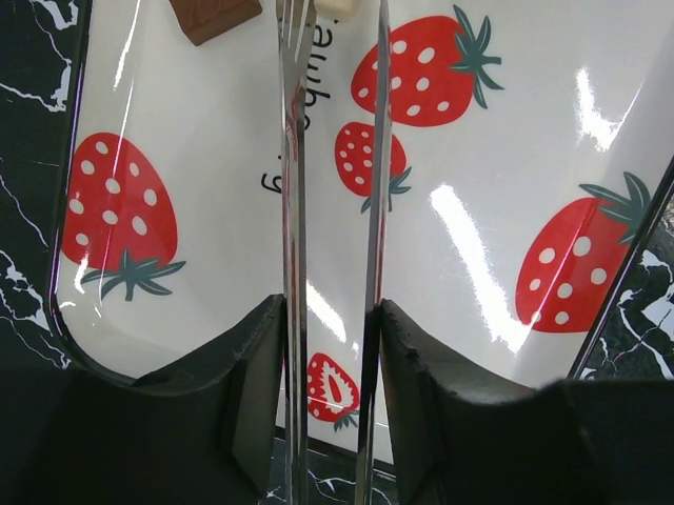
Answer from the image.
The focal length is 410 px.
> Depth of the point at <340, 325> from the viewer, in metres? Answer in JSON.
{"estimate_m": 0.212}
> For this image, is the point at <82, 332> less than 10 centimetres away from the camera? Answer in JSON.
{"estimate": false}
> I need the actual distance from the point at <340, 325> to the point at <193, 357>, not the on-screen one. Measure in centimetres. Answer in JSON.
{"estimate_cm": 12.8}
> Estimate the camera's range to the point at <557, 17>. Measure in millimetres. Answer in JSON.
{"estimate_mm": 170}
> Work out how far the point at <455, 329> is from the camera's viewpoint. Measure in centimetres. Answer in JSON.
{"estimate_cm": 20.6}
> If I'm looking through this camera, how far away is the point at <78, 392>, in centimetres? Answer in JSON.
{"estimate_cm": 3.5}
